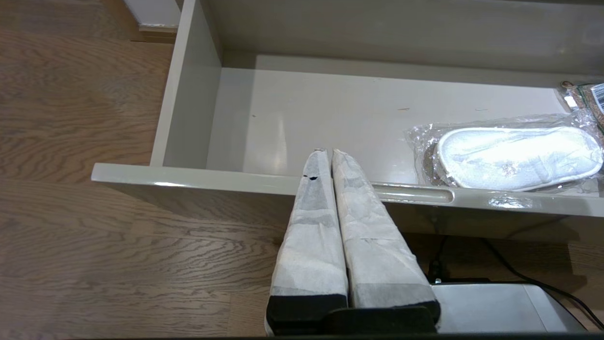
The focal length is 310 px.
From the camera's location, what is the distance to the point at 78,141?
971 millimetres

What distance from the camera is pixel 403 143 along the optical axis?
54.6 centimetres

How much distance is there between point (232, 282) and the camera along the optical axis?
2.797ft

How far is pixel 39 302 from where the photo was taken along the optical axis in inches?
32.98

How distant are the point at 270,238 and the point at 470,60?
0.640 metres

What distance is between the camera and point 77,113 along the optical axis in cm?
100.0

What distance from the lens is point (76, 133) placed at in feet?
3.211

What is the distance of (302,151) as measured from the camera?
53.8cm

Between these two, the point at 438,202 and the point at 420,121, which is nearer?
the point at 438,202

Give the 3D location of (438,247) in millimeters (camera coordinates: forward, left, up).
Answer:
(882, -384, -220)

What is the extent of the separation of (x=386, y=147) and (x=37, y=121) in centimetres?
108.5

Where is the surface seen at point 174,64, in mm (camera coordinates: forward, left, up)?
(397, 161, 132)

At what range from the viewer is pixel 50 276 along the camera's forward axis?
858mm

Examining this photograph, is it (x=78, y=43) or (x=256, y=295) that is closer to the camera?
(x=256, y=295)

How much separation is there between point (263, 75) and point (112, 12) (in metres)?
0.748

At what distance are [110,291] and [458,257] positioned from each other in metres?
0.964

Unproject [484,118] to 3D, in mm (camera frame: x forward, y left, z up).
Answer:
(560, -325, 92)

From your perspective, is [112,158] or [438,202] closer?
[438,202]

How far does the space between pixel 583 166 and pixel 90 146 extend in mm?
1199

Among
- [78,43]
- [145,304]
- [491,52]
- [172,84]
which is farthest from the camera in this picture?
[78,43]

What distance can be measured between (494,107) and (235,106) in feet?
1.524

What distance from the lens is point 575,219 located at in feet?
1.020

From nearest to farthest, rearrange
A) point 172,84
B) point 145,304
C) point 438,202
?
point 438,202, point 172,84, point 145,304
